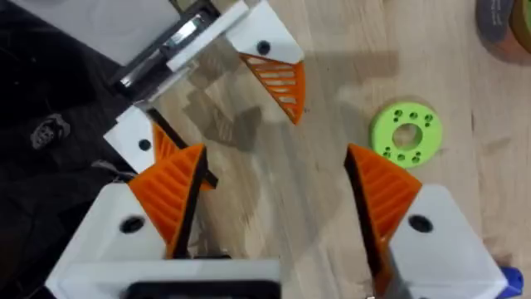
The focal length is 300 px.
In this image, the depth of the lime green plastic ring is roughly 0.39m.
